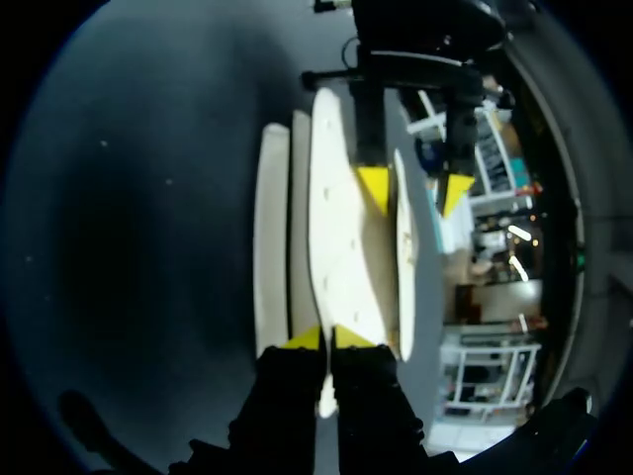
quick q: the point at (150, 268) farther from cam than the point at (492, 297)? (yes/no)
No.
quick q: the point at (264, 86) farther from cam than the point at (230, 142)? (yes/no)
Yes.
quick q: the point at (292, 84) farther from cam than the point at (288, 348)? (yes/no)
Yes.
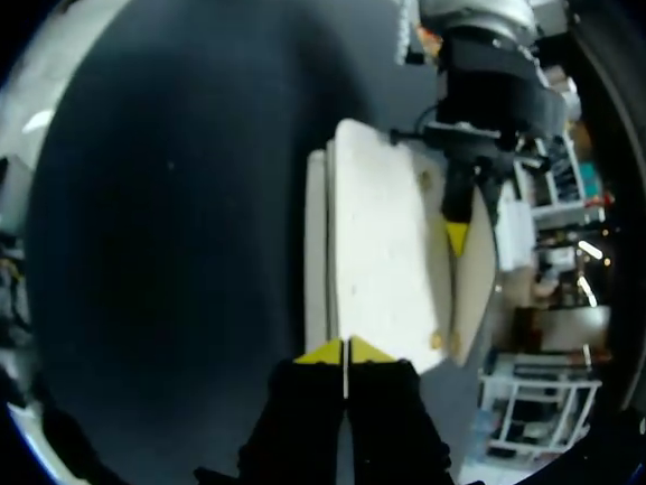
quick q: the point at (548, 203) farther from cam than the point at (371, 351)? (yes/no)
Yes.
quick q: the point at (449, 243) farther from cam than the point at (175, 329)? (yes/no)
Yes.
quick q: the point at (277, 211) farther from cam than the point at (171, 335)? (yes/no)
Yes.
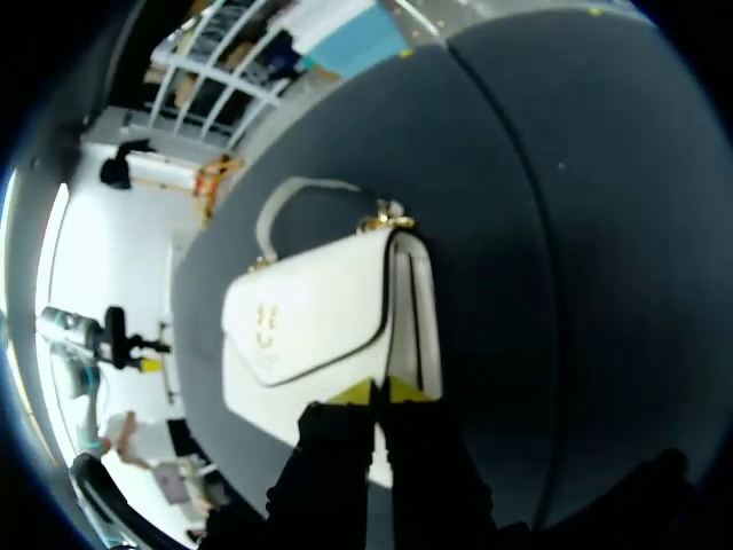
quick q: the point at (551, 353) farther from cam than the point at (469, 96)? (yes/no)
No.
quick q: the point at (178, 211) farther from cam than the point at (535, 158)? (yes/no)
Yes.
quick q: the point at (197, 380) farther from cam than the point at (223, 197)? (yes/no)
No.
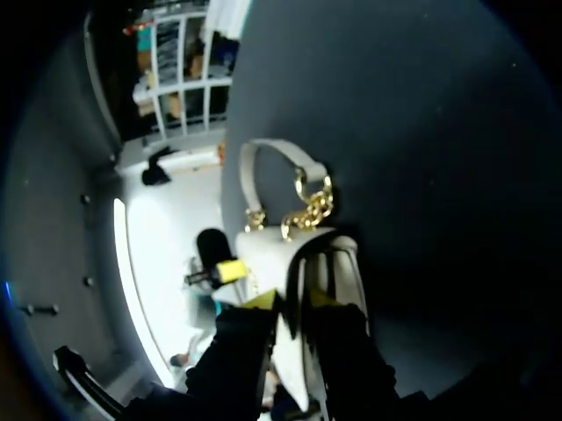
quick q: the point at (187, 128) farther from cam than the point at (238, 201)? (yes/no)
Yes.
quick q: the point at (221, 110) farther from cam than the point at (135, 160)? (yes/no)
Yes.
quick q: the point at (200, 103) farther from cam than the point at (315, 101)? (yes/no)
Yes.
